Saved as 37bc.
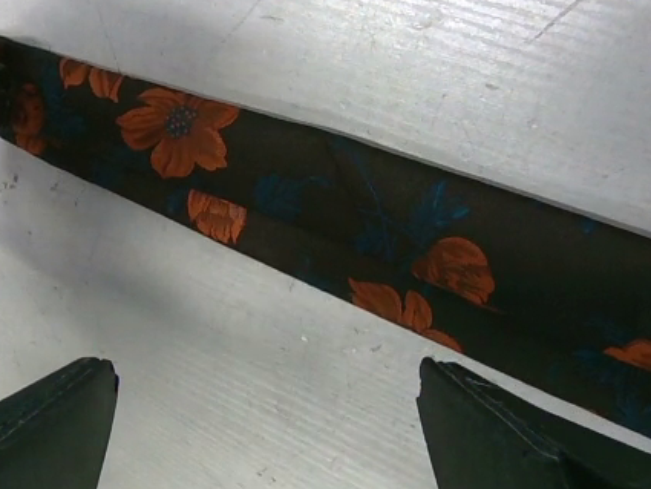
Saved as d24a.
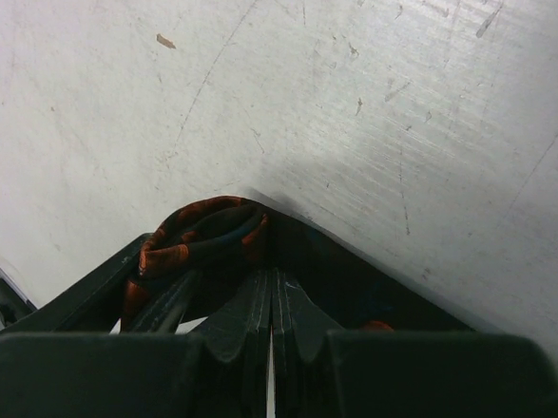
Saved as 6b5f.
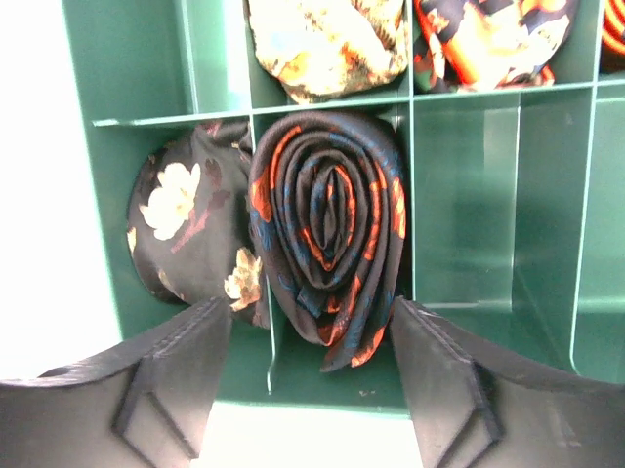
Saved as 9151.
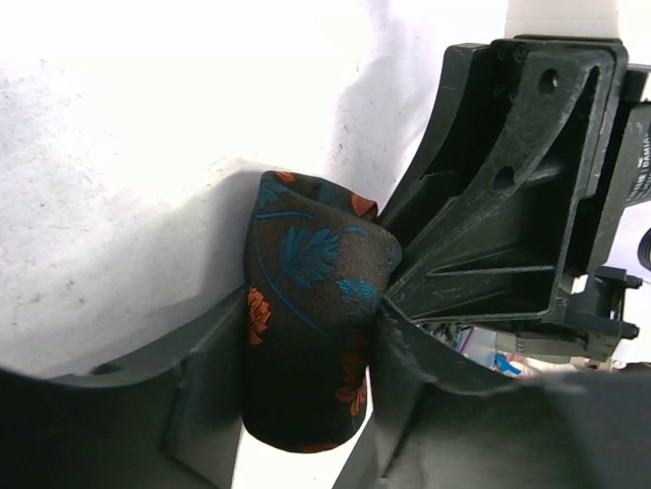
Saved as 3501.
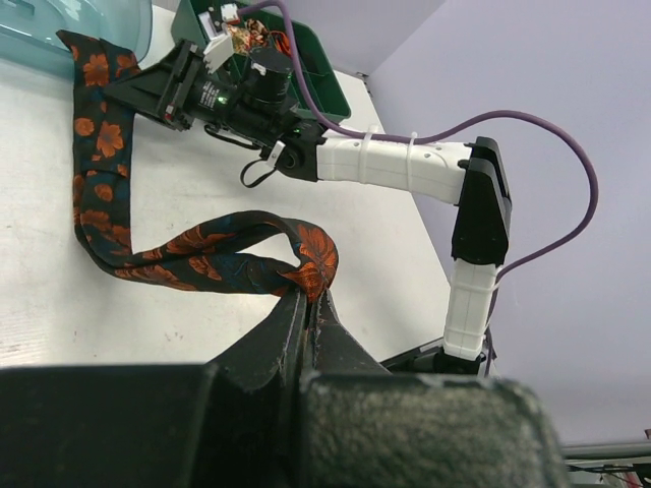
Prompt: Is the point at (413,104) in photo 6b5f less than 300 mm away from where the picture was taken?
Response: yes

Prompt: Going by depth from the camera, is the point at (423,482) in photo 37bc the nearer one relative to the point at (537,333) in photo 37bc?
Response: no

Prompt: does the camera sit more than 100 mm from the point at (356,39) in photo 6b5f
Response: yes

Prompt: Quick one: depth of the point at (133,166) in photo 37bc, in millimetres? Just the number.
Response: 209

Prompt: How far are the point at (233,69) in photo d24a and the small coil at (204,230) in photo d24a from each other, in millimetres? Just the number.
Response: 67

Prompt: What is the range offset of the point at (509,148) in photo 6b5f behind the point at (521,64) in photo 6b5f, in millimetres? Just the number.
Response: 58

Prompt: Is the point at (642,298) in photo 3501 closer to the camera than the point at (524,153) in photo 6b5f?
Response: no

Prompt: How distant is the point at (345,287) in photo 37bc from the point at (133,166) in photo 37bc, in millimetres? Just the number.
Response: 86

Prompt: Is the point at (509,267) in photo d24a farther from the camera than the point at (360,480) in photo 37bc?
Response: no

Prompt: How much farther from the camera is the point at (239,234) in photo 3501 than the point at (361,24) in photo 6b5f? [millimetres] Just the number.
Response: 44

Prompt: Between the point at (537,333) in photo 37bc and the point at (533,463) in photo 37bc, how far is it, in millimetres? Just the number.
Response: 82

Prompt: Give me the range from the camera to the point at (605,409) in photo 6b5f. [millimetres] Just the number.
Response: 45

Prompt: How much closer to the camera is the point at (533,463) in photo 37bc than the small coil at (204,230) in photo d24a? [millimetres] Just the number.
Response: 47

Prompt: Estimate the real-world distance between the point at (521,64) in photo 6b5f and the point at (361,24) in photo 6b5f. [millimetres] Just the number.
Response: 57

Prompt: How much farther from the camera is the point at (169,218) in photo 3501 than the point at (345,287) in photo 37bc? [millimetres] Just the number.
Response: 351

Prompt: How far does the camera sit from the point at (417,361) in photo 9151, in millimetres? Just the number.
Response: 80

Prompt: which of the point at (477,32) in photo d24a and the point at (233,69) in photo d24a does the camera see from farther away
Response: point at (233,69) in photo d24a

